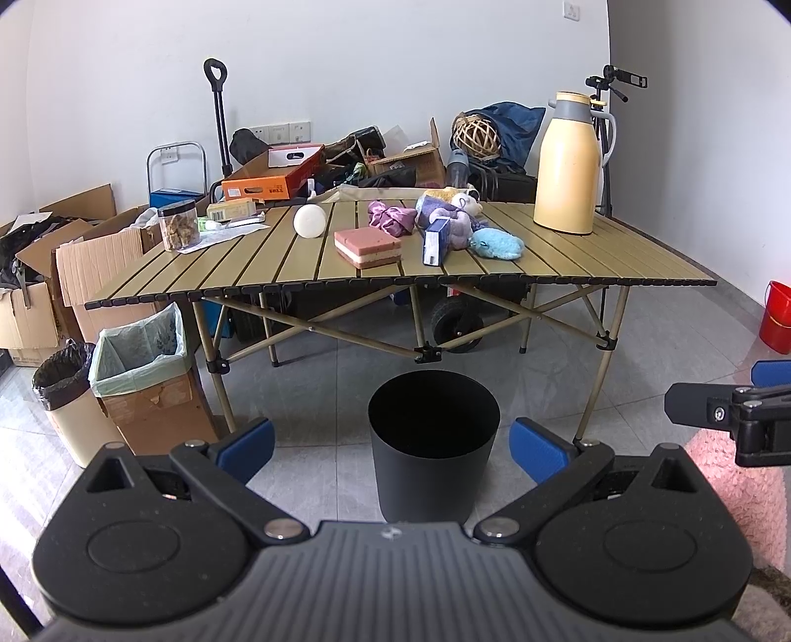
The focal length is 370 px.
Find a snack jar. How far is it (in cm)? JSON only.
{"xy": [178, 225], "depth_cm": 64.8}
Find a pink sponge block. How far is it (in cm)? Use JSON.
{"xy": [367, 248], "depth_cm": 52.0}
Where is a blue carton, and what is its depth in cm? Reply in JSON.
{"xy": [435, 241], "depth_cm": 51.6}
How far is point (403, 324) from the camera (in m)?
1.387
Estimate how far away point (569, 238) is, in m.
0.696
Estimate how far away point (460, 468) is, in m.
0.528
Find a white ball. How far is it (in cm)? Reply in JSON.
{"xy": [310, 220], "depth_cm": 65.4}
